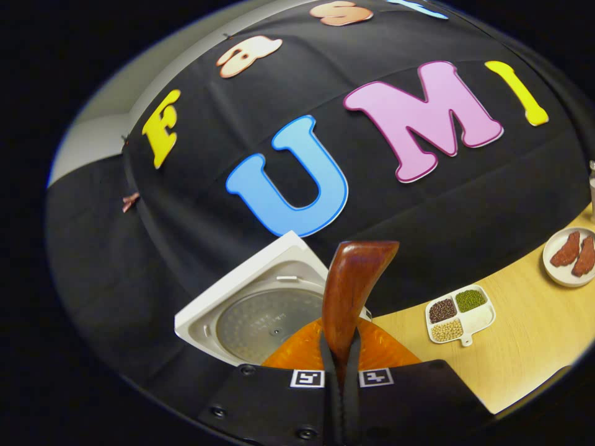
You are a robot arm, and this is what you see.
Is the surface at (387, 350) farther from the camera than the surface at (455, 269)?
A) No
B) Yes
A

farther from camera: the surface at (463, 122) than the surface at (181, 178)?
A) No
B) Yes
A

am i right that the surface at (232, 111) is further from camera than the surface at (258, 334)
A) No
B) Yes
B

